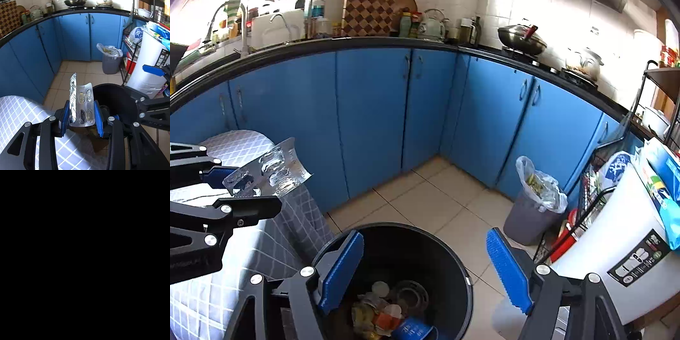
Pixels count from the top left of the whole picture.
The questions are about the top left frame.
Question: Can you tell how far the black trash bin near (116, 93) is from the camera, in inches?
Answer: 14.3

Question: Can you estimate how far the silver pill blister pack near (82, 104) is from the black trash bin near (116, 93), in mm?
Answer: 285

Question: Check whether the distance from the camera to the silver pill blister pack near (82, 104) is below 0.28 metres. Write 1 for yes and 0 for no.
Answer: 1

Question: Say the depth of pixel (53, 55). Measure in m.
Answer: 0.982

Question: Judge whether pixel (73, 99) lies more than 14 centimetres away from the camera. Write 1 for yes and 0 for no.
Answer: 0

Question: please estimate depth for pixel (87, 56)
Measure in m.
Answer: 1.200

